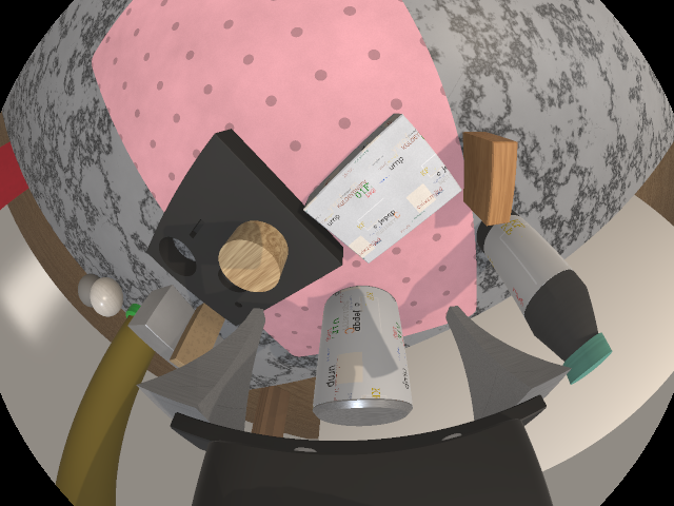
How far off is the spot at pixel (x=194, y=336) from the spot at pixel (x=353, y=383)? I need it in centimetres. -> 18 cm
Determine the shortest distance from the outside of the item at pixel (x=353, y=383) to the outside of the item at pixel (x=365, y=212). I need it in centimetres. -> 4 cm
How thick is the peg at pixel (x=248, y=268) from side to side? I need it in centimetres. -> 4 cm
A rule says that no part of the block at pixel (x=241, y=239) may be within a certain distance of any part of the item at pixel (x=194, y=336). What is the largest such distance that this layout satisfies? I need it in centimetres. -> 4 cm
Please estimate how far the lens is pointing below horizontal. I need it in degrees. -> 54 degrees
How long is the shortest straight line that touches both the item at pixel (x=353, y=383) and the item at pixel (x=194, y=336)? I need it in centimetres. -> 13 cm
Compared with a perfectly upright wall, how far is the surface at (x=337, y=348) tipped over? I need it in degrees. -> 0 degrees
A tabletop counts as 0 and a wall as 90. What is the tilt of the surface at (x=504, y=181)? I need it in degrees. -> 0 degrees
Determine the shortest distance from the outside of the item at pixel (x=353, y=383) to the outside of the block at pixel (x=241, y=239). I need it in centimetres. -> 3 cm
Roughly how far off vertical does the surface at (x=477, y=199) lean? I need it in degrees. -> 0 degrees
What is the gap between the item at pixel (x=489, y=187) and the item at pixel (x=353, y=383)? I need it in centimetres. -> 10 cm
